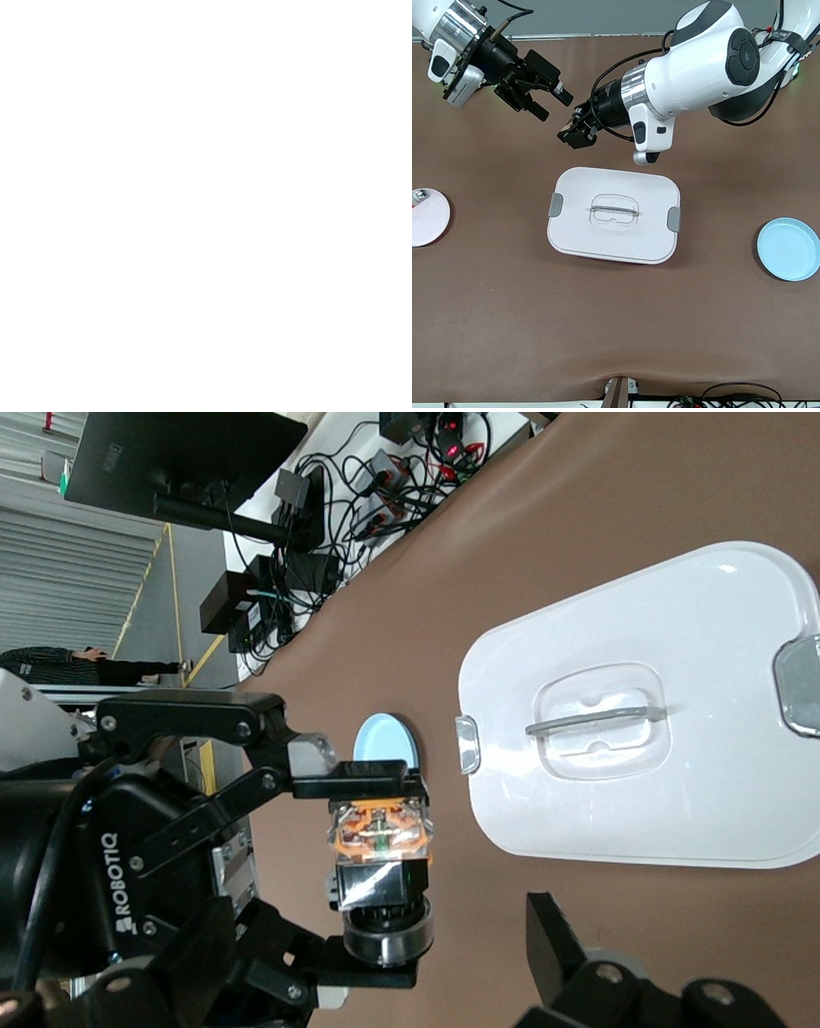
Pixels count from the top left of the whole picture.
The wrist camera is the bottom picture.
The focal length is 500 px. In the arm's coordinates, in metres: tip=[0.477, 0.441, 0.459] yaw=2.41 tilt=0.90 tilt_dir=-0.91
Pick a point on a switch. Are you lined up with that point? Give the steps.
Switch: at (381, 861)
Where the gripper would land if lowered straight down: (410, 894)
Error right in the picture ≈ -0.005 m
Error up in the picture ≈ 0.012 m
Picture right, in the arm's axes = (cos(yaw), sin(yaw)) = (cos(2.41), sin(2.41)) = (-0.744, 0.668)
Picture up, in the arm's axes = (-sin(yaw), cos(yaw)) = (-0.668, -0.744)
Move = error right × picture right + error up × picture up = -0.005 × (-0.744, 0.668) + 0.012 × (-0.668, -0.744) = (-0.004, -0.012) m
Goal = tip + move = (0.477, 0.441) + (-0.004, -0.012) = (0.473, 0.429) m
Distance to move = √((-0.004)² + (-0.012)²) = 0.013 m
Lined up (within 0.02 m)? 0.013 < 0.02, so yes
